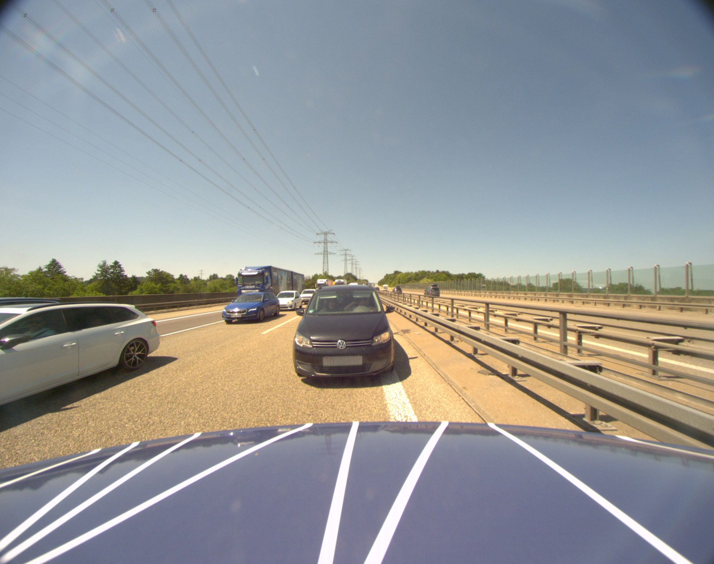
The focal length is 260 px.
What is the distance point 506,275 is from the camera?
43261 mm

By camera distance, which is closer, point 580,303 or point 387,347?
point 387,347

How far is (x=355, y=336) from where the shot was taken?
414 cm

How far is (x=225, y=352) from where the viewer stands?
23.5 ft

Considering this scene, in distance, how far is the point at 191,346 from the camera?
8.05m

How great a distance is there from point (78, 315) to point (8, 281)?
413ft

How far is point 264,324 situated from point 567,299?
3141cm

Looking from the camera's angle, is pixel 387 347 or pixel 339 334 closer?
pixel 339 334

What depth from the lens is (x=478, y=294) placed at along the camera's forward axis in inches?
1994

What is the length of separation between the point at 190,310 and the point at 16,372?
74.2 feet

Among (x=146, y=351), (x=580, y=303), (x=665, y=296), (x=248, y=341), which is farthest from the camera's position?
(x=580, y=303)

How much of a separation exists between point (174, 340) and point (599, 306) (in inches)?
1274

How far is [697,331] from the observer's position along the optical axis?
422 inches

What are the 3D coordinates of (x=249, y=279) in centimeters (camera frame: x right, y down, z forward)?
(-1015, -22, 2477)

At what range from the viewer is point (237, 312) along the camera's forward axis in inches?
479

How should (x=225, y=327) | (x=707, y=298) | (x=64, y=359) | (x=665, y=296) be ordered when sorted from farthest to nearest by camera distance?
(x=665, y=296)
(x=707, y=298)
(x=225, y=327)
(x=64, y=359)

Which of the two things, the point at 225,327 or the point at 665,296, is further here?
the point at 665,296

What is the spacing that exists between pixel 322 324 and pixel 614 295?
31.7 meters

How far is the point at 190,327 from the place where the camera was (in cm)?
1242

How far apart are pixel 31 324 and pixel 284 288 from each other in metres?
26.0

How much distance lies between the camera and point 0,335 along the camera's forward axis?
3416 mm

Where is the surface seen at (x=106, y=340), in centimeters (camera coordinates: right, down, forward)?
(-453, 106, 471)

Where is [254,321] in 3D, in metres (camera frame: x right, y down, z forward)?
(-4.82, 1.82, 12.21)
